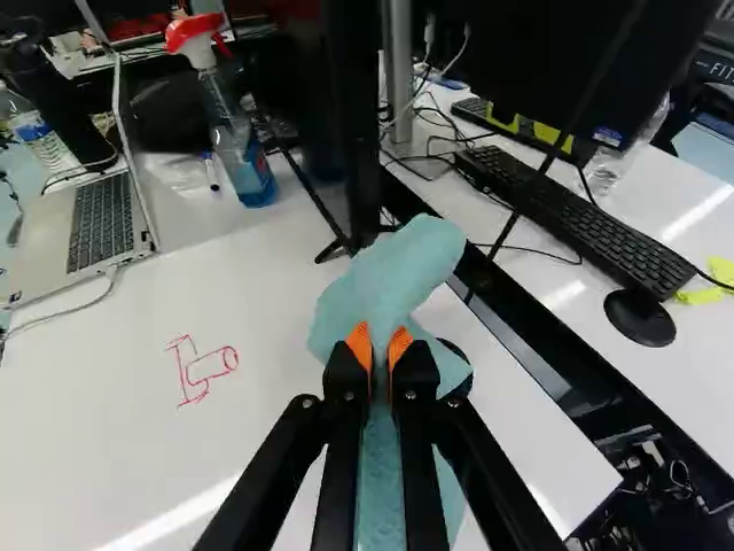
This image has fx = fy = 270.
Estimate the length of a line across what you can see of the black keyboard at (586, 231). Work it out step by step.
Physical span: about 42.4 cm
Opposite edges: (458, 154), (680, 287)
Span in the image = sqrt((680 - 458)^2 + (287 - 154)^2) = 259 px
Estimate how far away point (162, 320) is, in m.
0.380
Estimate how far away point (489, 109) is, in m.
0.530
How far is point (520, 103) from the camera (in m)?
0.434
